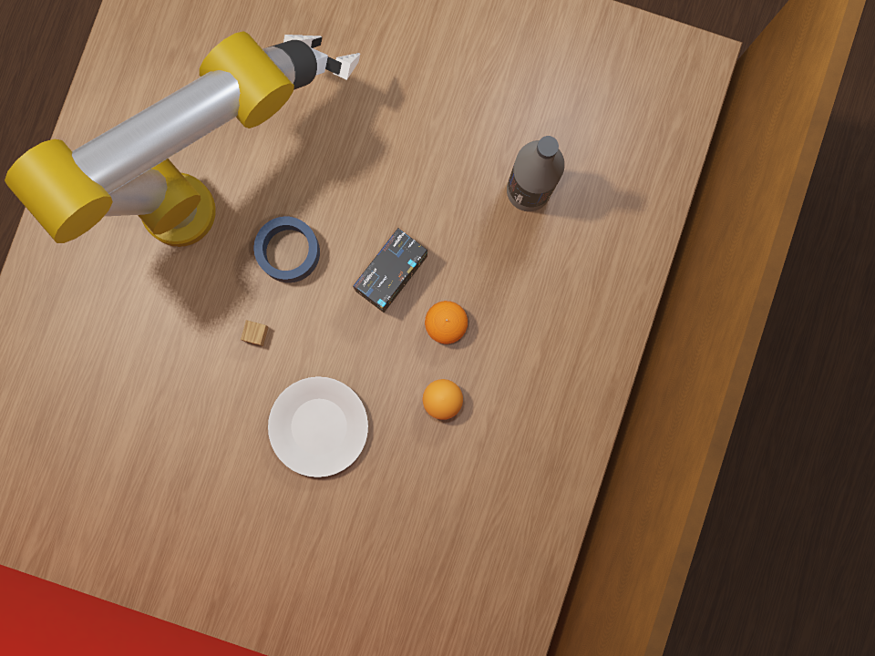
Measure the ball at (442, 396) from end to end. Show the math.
Physical size ≈ 6.5 cm
Edges: (442, 379), (442, 419)
Size in the image = 419 - 379 = 40 px
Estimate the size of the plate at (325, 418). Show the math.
Physical size ≈ 16.2 cm
Edges: (282, 462), (353, 391)
Size in the image = √((353 - 282)² + (462 - 391)²) = 100 px
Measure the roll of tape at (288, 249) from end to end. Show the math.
Physical size ≈ 10.6 cm
Edges: (254, 249), (319, 249)
Size in the image = 319 - 254 = 65 px
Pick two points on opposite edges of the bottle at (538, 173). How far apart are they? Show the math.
Physical size ≈ 7.2 cm
Edges: (514, 162), (557, 183)
Size in the image = √((557 - 514)² + (183 - 162)²) = 48 px
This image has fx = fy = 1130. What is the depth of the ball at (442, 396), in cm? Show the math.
Distance from the camera = focal length · physical size / size in the image = 1130 · 6.5 / 40 = 183.6 cm
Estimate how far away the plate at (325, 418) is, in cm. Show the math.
Distance from the camera = focal length · physical size / size in the image = 1130 · 16.2 / 100 = 183.1 cm
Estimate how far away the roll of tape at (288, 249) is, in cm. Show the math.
Distance from the camera = focal length · physical size / size in the image = 1130 · 10.6 / 65 = 184.3 cm
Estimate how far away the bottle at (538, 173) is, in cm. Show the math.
Distance from the camera = focal length · physical size / size in the image = 1130 · 7.2 / 48 = 169.5 cm
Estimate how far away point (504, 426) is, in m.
1.886
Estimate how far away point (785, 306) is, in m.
2.651
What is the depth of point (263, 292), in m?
1.901
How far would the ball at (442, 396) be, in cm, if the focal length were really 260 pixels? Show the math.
Distance from the camera = focal length · physical size / size in the image = 260 · 6.5 / 40 = 42.2 cm
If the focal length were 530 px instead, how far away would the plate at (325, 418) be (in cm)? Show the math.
Distance from the camera = focal length · physical size / size in the image = 530 · 16.2 / 100 = 85.9 cm
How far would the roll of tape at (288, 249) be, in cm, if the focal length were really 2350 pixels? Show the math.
Distance from the camera = focal length · physical size / size in the image = 2350 · 10.6 / 65 = 383.2 cm
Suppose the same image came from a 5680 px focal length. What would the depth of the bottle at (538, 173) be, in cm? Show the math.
Distance from the camera = focal length · physical size / size in the image = 5680 · 7.2 / 48 = 852.0 cm
